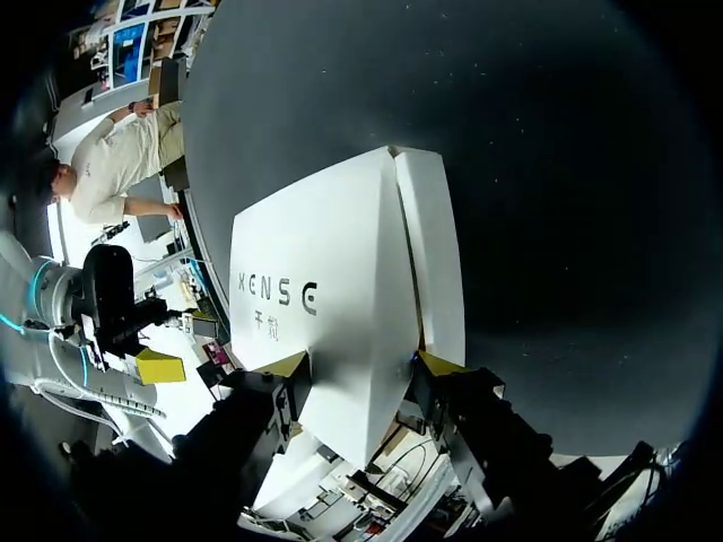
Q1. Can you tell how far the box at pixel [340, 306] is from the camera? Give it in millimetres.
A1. Roughly 102 mm.

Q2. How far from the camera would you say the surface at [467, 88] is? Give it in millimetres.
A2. Its depth is about 79 mm.

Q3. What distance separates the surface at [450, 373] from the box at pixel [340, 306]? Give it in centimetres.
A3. The distance is about 5.4 cm.

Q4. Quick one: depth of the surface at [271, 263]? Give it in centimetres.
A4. Looks like 14.5 cm.

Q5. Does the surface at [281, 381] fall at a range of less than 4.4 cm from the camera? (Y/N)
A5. N

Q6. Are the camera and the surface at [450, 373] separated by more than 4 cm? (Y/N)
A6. Y

